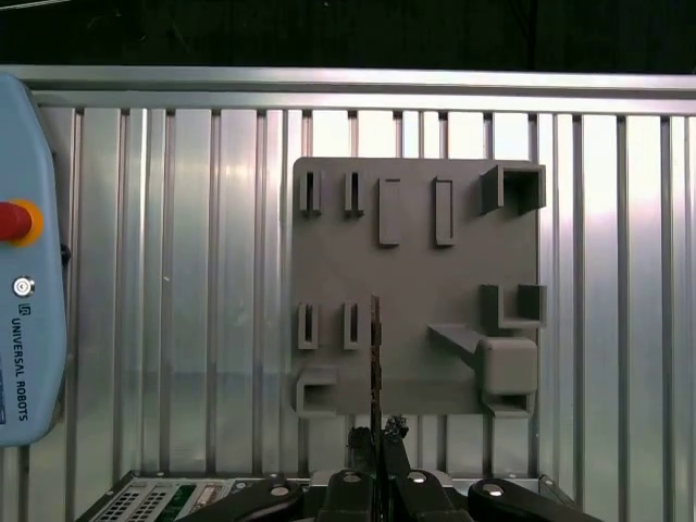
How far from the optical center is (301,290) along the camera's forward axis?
36.1cm

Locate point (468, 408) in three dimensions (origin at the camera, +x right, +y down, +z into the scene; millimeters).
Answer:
(102, 121, 363)

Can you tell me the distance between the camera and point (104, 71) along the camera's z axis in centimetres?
36.8

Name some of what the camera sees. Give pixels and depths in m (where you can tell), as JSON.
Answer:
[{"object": "tray", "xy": [434, 273], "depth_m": 0.363}, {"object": "teach pendant", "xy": [23, 260], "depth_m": 0.328}, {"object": "ram", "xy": [376, 353]}]

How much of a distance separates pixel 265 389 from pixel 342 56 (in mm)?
1048

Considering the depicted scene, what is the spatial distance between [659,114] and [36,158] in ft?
1.713

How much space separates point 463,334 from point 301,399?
131 millimetres

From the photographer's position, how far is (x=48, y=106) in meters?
0.365

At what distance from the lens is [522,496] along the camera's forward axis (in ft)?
0.338

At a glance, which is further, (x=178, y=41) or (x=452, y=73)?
(x=178, y=41)

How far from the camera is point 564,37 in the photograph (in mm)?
1183

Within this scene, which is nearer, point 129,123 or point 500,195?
point 500,195

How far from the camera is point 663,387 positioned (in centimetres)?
37.1

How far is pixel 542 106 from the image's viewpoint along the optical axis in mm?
374

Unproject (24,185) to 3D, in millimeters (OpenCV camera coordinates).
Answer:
(-250, -62, 329)

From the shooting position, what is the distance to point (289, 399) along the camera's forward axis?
366mm

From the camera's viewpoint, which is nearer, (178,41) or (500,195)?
(500,195)

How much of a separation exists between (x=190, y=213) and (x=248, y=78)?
0.126 meters
